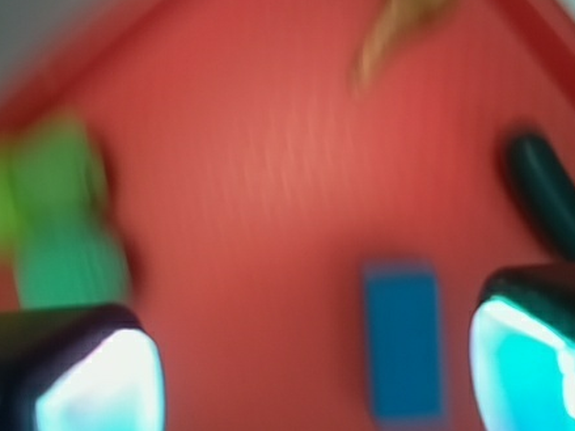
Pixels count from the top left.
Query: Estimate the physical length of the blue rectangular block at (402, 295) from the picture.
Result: 2.6 in
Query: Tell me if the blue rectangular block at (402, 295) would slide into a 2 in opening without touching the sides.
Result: Yes
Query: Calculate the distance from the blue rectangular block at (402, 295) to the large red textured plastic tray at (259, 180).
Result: 3.1 in
